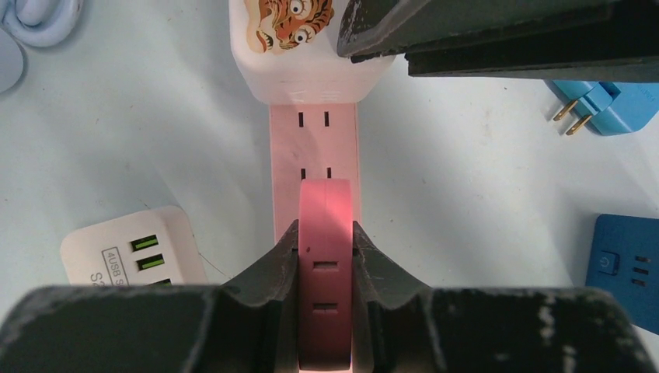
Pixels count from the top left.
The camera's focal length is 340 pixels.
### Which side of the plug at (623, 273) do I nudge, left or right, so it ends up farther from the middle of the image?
left

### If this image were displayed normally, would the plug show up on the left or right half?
right

